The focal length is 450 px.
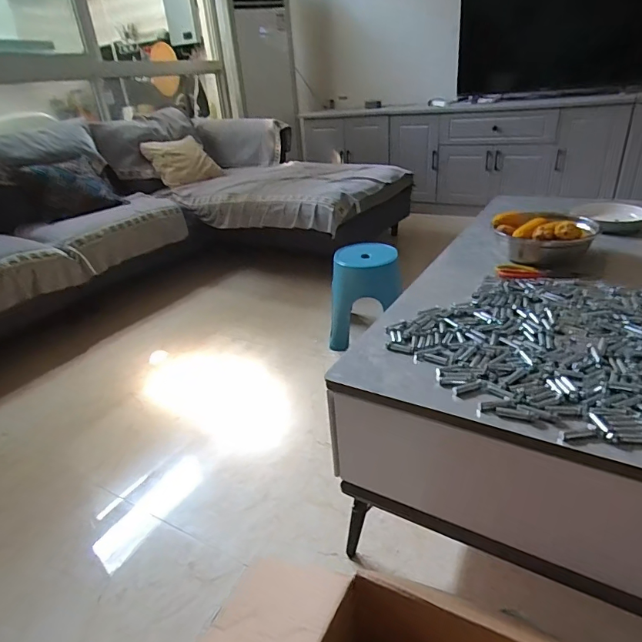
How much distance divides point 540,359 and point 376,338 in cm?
28.6

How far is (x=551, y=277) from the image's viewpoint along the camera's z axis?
104.6cm

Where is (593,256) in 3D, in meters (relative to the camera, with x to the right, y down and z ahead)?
(0.647, -0.153, 1.074)

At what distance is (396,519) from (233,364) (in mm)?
1047

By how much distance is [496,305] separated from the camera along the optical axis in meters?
0.95

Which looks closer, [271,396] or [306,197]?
[271,396]

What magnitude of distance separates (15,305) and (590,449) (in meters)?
2.06

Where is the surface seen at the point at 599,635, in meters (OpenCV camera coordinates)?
(0.513, 0.579, 0.833)

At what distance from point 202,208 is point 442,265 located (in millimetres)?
1852

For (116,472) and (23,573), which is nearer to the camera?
(23,573)

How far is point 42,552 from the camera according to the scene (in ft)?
3.70

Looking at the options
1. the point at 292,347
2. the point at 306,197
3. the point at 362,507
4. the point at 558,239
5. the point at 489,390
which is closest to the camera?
the point at 489,390

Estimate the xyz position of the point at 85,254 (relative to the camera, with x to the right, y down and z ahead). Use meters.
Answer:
(-1.099, -0.311, 2.113)

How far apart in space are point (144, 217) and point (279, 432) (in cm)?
131.9

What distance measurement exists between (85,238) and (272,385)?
1122 mm

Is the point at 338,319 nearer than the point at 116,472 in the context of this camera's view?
No

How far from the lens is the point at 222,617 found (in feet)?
2.20

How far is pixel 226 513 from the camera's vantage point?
1126 millimetres

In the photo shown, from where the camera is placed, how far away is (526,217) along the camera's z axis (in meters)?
1.17

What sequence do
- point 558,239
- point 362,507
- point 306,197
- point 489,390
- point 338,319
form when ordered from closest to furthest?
point 489,390 < point 362,507 < point 558,239 < point 338,319 < point 306,197

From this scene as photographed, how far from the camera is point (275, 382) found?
79.41 inches

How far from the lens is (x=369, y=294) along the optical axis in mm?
1717

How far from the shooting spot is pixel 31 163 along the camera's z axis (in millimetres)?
2198
